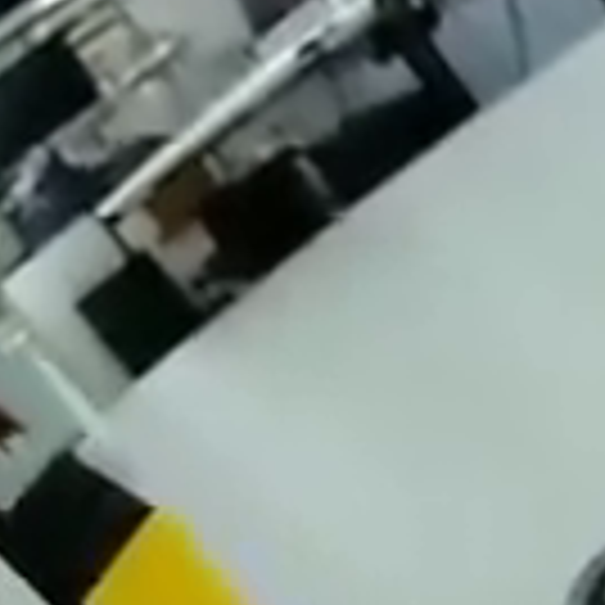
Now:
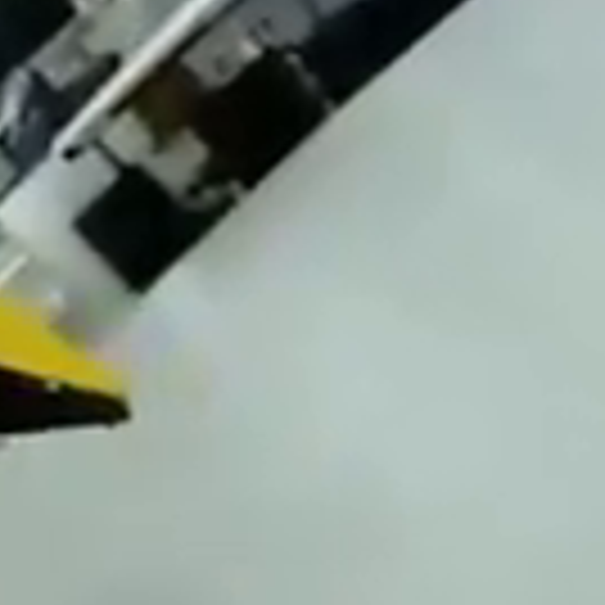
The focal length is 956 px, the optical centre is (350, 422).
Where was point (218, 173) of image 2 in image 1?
[223, 269]
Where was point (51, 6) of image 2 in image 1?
[75, 87]
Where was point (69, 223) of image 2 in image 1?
[73, 304]
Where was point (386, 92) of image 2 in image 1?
[395, 195]
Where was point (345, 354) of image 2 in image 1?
[361, 388]
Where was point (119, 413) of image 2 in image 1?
moved
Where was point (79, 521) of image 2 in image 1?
hidden
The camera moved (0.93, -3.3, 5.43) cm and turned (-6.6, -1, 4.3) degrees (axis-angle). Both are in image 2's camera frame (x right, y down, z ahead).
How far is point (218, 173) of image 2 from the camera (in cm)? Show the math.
Same point in image 1: (223, 269)
Lens distortion: too large to triangulate
Depth ≈ 318.8 cm
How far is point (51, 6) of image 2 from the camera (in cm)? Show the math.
Same point in image 1: (75, 87)
Lens distortion: too large to triangulate
Depth ≈ 298.7 cm
